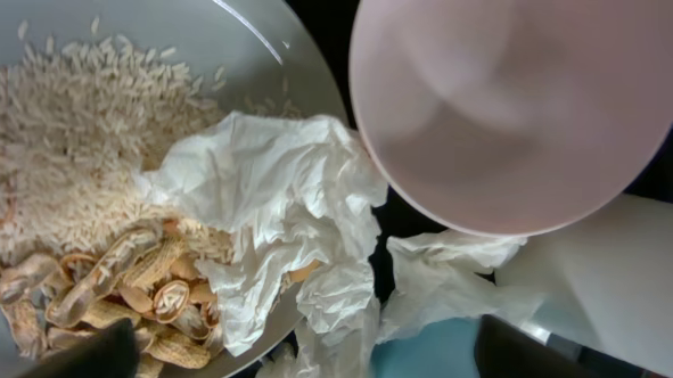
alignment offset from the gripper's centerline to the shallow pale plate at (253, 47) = left by 21 mm; up by 65 mm
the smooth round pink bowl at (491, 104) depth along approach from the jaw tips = 107 mm
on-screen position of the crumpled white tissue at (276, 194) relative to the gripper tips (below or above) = above
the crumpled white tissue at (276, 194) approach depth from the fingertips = 52 mm
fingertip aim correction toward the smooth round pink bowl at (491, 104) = right by 86 mm; up by 39 mm
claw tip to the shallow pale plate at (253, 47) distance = 108 mm
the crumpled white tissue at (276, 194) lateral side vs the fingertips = left
